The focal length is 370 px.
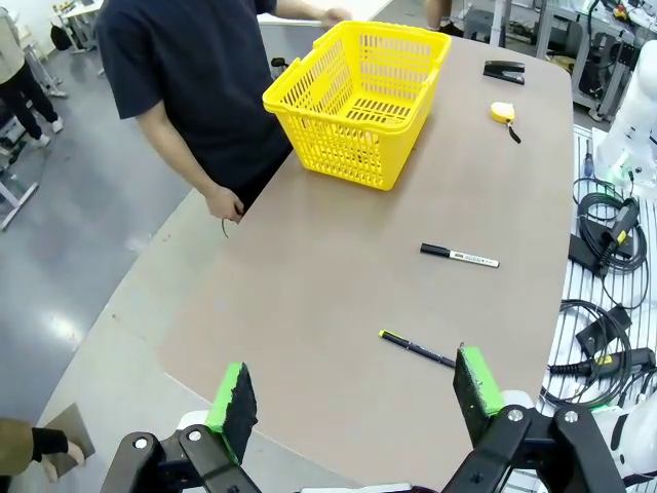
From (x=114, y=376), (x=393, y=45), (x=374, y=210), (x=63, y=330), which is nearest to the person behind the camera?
(x=374, y=210)

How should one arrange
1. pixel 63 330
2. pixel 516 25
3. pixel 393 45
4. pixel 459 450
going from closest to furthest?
pixel 459 450 < pixel 393 45 < pixel 63 330 < pixel 516 25

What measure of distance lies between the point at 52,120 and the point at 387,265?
356.3cm

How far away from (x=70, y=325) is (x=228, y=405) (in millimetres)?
2091

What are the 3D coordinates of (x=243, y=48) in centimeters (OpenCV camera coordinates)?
(-18.0, -43.3, 70.6)

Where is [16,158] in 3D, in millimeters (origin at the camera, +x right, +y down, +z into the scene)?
(-3093, -910, 2687)

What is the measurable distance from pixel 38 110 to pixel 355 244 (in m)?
3.467

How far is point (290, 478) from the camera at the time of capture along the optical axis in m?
1.144

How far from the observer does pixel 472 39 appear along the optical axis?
226.6 cm

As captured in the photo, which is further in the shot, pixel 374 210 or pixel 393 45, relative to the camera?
pixel 393 45

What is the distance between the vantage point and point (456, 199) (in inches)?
26.22

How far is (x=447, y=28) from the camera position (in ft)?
8.435

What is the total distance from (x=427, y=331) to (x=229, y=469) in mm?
504

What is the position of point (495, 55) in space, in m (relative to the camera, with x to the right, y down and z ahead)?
(0.502, -0.579, 0.927)

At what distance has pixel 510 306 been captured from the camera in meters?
0.545

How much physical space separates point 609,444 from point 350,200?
24.39 inches

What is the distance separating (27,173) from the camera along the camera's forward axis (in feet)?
8.185

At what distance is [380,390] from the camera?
507 millimetres

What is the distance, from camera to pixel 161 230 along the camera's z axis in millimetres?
1885

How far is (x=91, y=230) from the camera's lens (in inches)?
78.37

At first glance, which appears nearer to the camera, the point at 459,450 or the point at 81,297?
the point at 459,450

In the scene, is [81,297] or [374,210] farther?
[81,297]

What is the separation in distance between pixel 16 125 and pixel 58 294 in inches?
102.63
